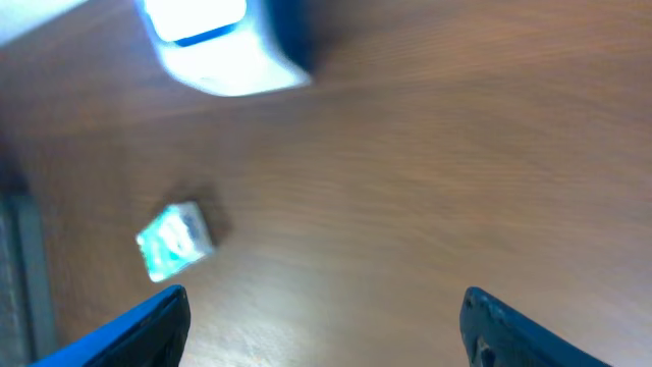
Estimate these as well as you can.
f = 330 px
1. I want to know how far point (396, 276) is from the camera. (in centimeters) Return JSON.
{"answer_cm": 23.3}
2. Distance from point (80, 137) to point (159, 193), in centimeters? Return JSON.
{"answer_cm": 17.2}
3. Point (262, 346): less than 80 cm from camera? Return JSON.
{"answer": true}
